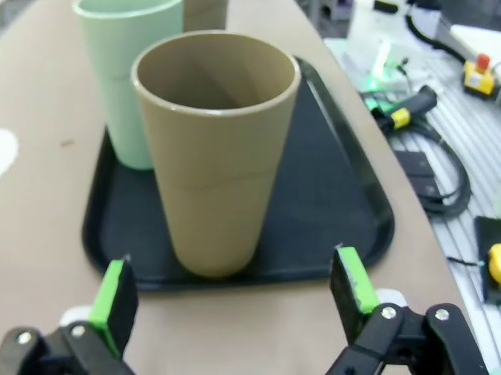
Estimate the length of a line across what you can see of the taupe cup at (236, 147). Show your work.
Actual size ≈ 7.1 cm
Edge pixels: (155, 167), (286, 135)
Size in pixels = √((286 − 155)² + (167 − 135)²) = 135 px
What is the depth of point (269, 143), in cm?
17.4
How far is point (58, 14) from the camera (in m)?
0.690
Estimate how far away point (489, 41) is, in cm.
78.3
